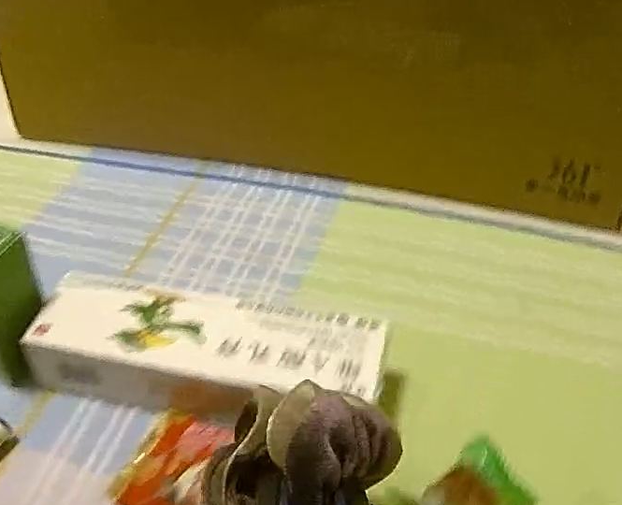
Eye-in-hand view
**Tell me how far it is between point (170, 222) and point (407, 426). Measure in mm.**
156

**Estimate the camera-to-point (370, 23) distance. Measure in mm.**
289

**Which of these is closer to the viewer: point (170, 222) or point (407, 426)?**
point (407, 426)

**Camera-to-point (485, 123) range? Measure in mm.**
306

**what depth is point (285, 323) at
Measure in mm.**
242

